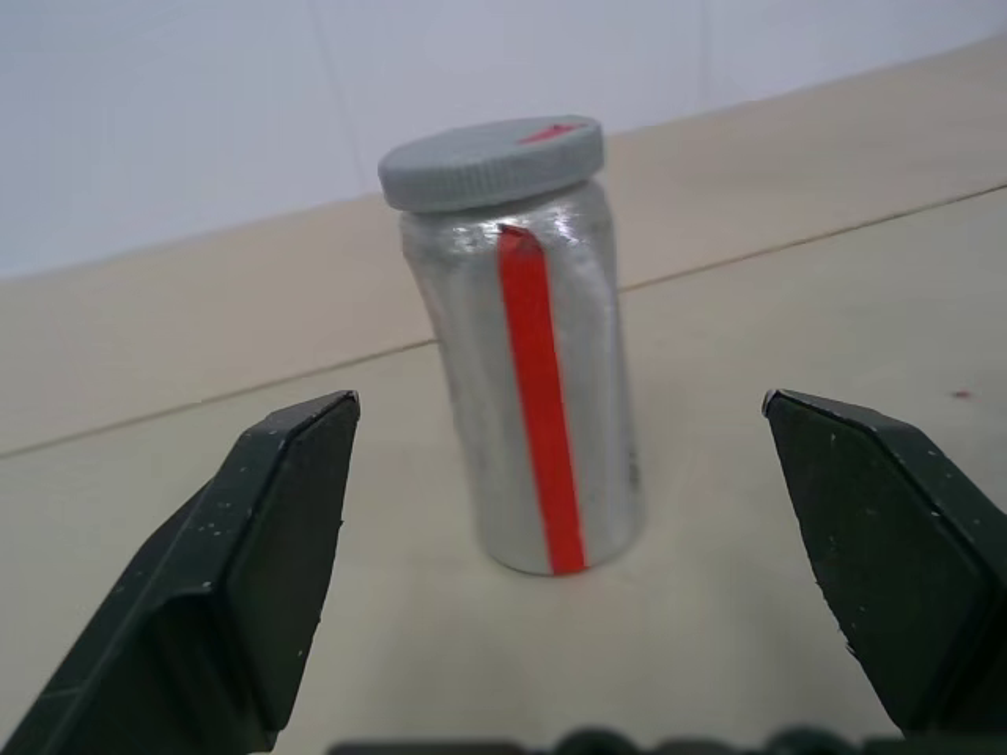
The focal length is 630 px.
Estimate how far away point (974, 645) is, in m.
0.061
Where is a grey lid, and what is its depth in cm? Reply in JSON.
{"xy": [491, 158], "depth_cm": 13.2}
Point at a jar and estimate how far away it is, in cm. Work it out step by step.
Position in the image: (535, 362)
Opposite edges: (442, 358), (620, 337)
Size in pixels = √((620 − 442)² + (358 − 337)²) = 179 px
Actual size ≈ 4.6 cm
Depth = focal length × actual size / size in pixels = 630 × 4.6 / 179 = 16.2 cm
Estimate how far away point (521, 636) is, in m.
0.164
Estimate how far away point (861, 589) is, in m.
0.078
